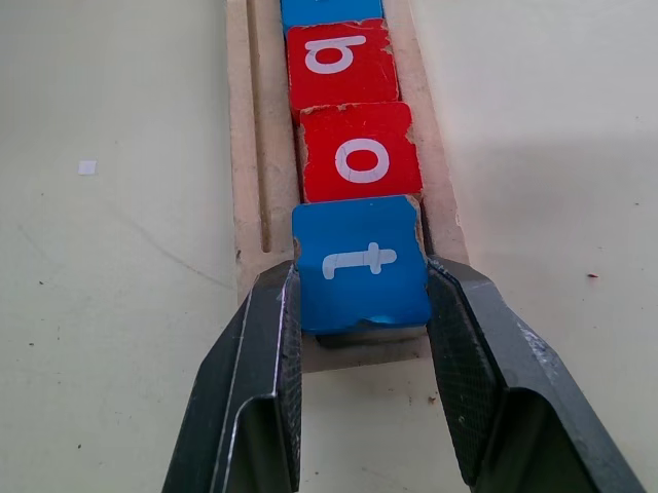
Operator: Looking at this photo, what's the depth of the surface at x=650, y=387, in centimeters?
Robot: About 9.9 centimeters
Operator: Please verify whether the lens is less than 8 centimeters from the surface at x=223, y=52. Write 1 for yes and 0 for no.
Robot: 0
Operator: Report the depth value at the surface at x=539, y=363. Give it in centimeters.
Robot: About 6.0 centimeters
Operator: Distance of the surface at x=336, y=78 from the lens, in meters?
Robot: About 0.113 meters
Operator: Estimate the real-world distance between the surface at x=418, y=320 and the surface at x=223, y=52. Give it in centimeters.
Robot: About 11.0 centimeters
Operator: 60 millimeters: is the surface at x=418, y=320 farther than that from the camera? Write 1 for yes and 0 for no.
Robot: 1
